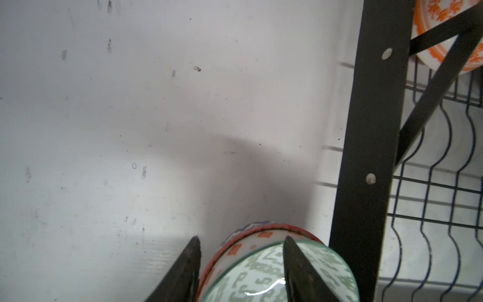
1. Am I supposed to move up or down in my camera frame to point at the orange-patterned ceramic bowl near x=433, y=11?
Up
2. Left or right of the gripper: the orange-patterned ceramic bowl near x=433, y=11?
Right
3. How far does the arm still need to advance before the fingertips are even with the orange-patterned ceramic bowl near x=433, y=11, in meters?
0.126 m
